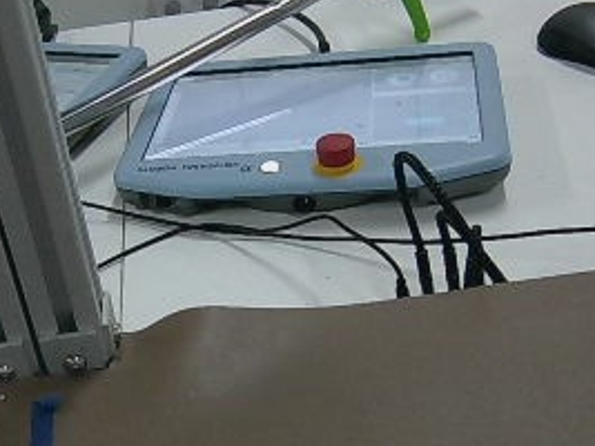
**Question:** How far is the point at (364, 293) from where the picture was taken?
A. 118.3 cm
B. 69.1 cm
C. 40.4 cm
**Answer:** B

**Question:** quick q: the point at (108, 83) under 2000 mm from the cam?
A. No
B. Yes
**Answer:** B

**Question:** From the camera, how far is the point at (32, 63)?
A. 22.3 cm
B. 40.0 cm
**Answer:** B

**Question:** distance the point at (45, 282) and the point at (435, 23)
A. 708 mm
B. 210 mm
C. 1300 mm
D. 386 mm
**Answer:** A

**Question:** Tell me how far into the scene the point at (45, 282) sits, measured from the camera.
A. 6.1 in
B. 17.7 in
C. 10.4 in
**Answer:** B

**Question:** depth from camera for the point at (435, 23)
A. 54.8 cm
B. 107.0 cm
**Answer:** B

